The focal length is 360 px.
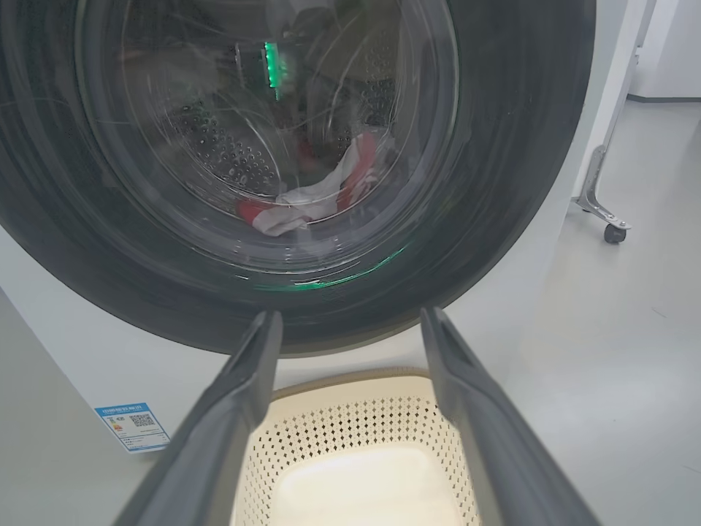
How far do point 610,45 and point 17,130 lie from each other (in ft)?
1.483

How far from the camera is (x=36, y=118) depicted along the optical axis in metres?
0.243

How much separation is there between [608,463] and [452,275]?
15.52 inches

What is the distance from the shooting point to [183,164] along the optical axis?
346 millimetres

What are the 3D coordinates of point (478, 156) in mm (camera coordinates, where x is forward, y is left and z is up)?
(298, -107, 88)

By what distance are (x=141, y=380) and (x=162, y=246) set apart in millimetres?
186

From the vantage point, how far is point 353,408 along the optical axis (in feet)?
1.487

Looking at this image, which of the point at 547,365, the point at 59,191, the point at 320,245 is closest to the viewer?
the point at 59,191

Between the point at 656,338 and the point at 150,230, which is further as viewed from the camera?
the point at 656,338

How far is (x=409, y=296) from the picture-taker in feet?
1.134

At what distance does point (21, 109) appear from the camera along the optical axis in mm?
233

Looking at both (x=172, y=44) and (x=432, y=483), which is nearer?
(x=172, y=44)

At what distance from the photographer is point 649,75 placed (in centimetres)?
248.6

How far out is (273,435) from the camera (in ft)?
1.421

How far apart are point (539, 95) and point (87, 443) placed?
2.340ft

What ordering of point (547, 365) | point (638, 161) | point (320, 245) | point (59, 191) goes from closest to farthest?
1. point (59, 191)
2. point (320, 245)
3. point (547, 365)
4. point (638, 161)

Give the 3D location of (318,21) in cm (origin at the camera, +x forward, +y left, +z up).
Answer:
(30.2, 2.8, 21.0)

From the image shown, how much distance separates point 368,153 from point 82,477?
1.901 ft

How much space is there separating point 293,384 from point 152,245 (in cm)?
23.6

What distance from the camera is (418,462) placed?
47.5cm

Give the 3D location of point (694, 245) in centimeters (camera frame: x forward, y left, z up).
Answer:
(94.6, -93.2, 4.6)

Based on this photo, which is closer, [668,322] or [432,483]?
[432,483]

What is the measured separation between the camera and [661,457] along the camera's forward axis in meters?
0.482
